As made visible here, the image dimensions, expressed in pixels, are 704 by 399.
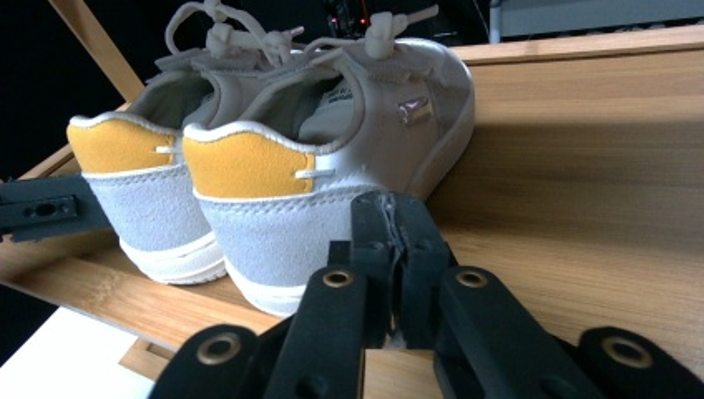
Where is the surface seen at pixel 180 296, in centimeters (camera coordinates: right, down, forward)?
(-6.7, 3.8, 14.2)

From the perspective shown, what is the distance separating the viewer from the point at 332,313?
0.061 metres

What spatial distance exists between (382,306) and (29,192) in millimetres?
146

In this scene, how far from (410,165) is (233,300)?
0.082 metres

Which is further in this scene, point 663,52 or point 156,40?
point 156,40

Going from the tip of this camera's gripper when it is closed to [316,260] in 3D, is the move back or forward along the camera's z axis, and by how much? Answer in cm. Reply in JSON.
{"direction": "back", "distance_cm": 1.7}

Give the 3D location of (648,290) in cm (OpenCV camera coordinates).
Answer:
(8.7, 2.7, 10.4)

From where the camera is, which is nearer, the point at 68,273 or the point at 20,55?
the point at 68,273

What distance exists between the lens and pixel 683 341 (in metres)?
0.093

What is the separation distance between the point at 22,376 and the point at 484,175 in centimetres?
49.3

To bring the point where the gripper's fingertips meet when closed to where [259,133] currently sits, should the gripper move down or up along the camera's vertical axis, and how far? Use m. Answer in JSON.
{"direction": "up", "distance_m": 0.024}

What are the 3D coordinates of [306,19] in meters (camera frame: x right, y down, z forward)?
(-0.194, -0.773, 1.546)

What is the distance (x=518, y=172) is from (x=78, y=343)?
463 mm

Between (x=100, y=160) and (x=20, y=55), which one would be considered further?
(x=20, y=55)

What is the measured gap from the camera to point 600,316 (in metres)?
0.103

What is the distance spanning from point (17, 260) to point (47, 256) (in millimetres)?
20

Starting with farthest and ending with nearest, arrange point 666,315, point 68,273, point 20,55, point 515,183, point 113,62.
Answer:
point 20,55
point 113,62
point 68,273
point 515,183
point 666,315

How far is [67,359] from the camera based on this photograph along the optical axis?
37.3cm

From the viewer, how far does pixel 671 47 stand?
0.608ft

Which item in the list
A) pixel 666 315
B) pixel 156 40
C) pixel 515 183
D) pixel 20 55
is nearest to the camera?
pixel 666 315

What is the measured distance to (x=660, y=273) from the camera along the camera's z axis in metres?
0.107

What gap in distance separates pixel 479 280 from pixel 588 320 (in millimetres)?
57

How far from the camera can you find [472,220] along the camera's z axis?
0.458 ft

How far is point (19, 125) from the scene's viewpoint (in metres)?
0.954

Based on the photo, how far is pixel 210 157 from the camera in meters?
0.099

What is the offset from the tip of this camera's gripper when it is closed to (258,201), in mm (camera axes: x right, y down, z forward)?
(-36, -6, -8)

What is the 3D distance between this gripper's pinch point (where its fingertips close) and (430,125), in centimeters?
4.8
